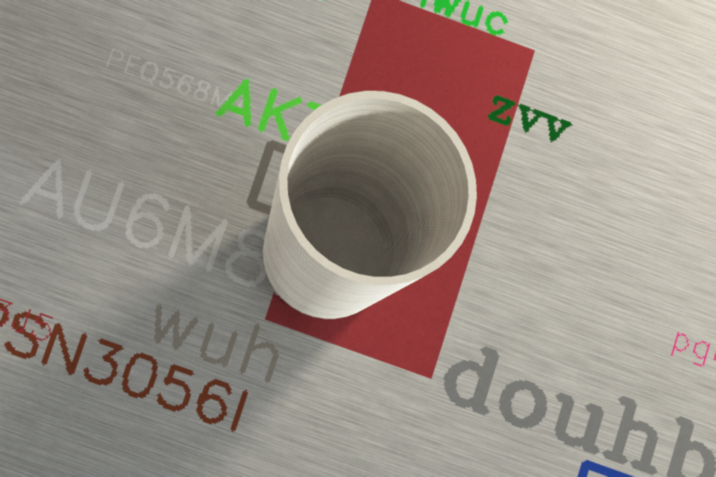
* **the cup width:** 0.07 meters
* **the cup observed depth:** 1.26 meters
